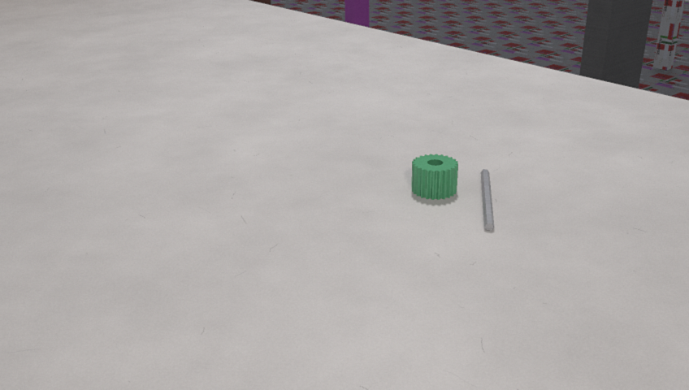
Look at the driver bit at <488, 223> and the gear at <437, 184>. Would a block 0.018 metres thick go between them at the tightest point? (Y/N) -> N.
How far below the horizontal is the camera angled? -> 25 degrees.
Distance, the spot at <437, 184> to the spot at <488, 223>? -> 0.038 metres.
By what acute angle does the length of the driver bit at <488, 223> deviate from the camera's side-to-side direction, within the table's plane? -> 82 degrees.
